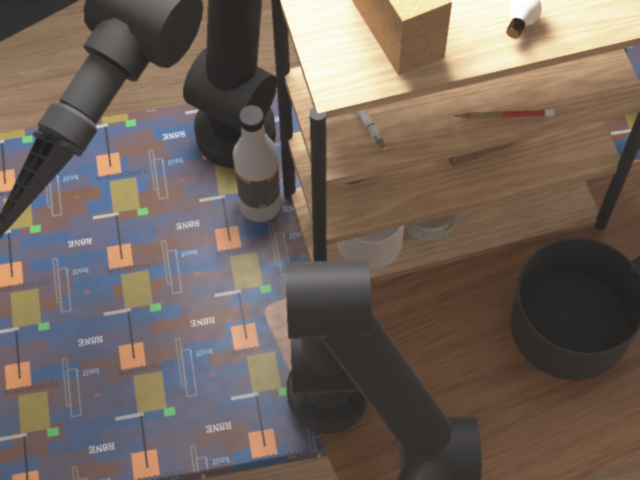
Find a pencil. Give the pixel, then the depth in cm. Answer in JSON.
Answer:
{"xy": [506, 114], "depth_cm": 147.9}

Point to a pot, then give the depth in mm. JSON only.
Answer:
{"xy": [576, 308], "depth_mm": 1701}

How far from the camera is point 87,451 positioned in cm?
161.5

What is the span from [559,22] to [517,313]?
1.393 ft

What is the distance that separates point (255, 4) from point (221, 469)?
604 millimetres

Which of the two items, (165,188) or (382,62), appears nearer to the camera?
(382,62)

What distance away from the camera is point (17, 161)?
1.824 metres

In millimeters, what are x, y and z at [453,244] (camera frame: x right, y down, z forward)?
(188, 6, 1737)

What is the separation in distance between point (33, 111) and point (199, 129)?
1029mm

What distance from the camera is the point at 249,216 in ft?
5.795

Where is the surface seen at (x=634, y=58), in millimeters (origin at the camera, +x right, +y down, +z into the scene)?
(485, -280, 1903)

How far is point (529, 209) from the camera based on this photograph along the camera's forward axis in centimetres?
176.3

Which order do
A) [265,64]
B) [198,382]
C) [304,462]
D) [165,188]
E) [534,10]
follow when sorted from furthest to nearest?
[265,64] → [304,462] → [165,188] → [198,382] → [534,10]

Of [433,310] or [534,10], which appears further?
[433,310]

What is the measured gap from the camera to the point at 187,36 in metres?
1.399

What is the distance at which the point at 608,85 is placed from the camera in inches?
59.31

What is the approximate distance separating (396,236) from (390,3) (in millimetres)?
465

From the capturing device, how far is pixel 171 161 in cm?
182.2

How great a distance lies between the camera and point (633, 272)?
1.632m
